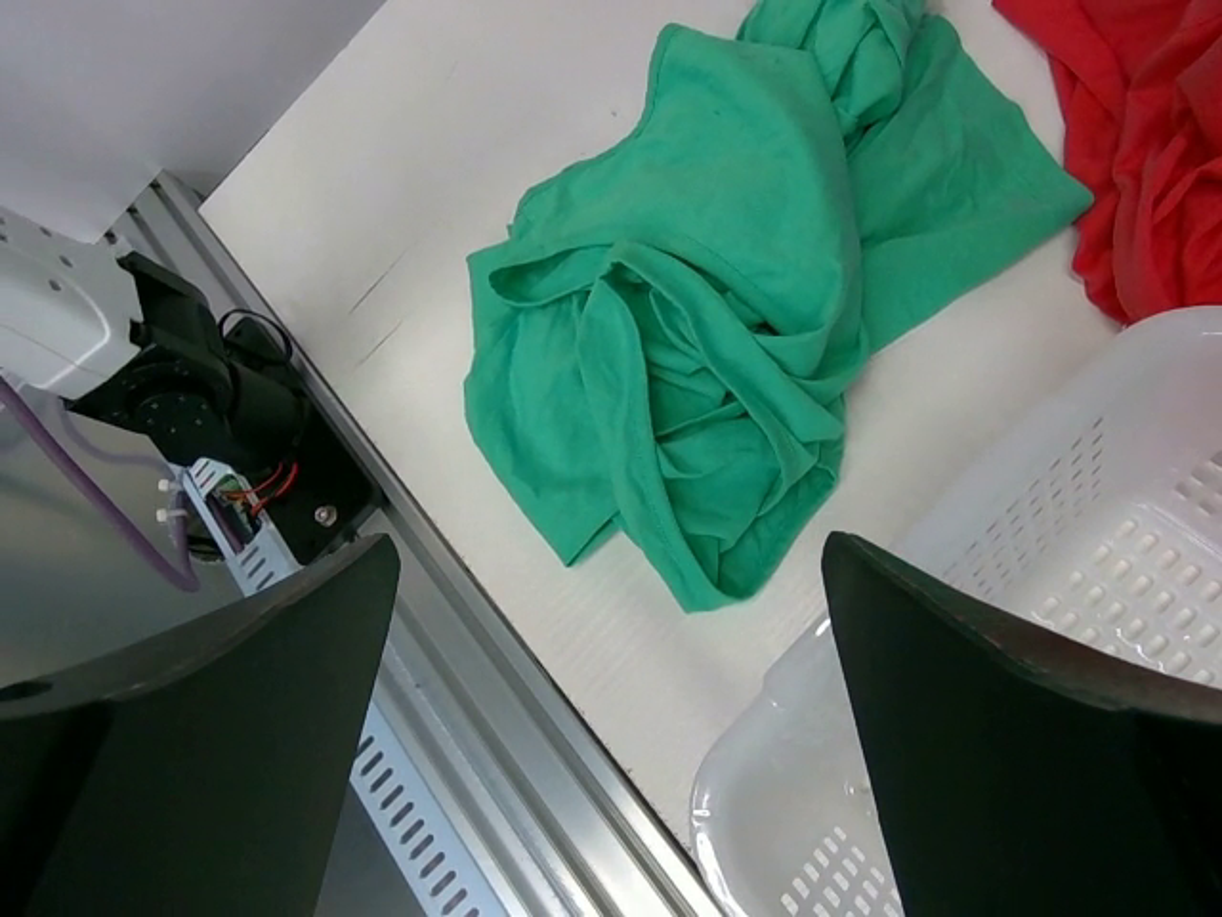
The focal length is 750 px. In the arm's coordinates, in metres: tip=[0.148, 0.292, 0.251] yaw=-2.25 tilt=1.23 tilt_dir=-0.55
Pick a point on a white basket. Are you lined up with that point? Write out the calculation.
White basket: at (1083, 526)
Spot straight below the gripper: (780, 649)
Gap right in the image ≈ 0.136 m
Gap up in the image ≈ 0.048 m
Image right, in the arm's axes = (cos(yaw), sin(yaw)) = (cos(-2.25), sin(-2.25)) = (-0.628, -0.778)
Image up, in the arm's axes = (-sin(yaw), cos(yaw)) = (0.778, -0.628)
Move = gap right × image right + gap up × image up = 0.136 × (-0.628, -0.778) + 0.048 × (0.778, -0.628) = (-0.048, -0.136) m
Target = tip + move = (0.148, 0.292) + (-0.048, -0.136) = (0.100, 0.156) m
Distance to move = √((-0.048)² + (-0.136)²) = 0.144 m
Lined up (within 0.02 m)? 0.144 ≥ 0.02, so no
